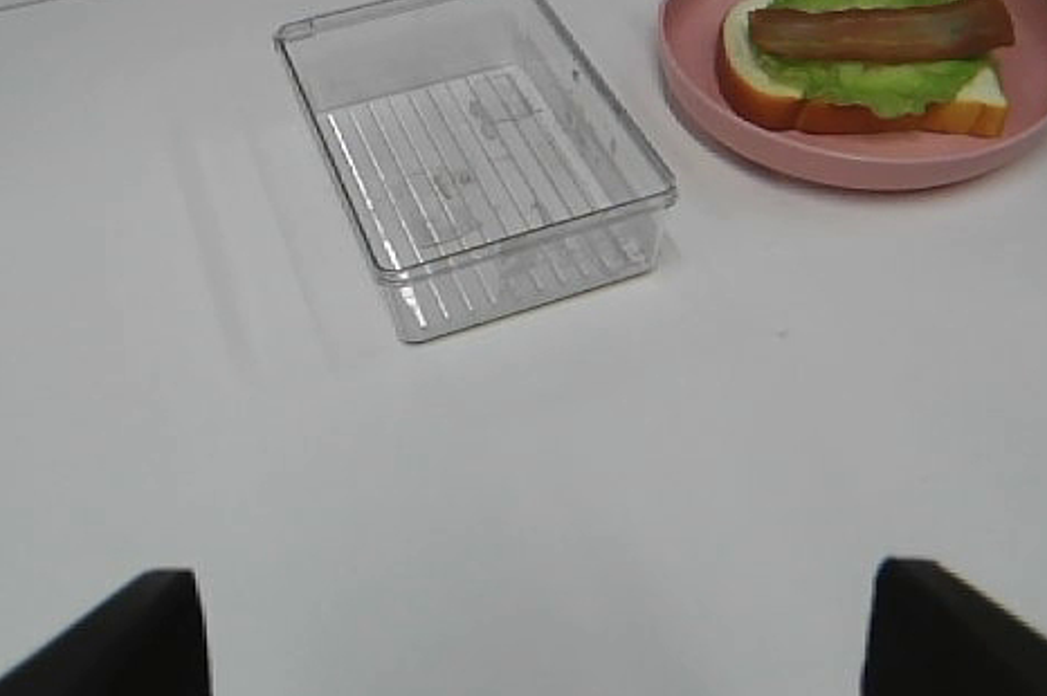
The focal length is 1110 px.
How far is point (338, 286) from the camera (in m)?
0.500
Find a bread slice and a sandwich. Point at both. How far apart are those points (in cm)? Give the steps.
Bread slice: at (758, 97), depth: about 54.6 cm
Sandwich: at (854, 52), depth: about 54.4 cm
Offset across the image: about 5.1 cm
Depth offset = 54.6 - 54.4 = 0.2 cm
Total distance = sqrt(offset across the image^2 + depth offset^2) = sqrt(5.1^2 + 0.2^2) = 5.1 cm
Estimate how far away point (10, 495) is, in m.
0.430
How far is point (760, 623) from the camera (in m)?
0.387
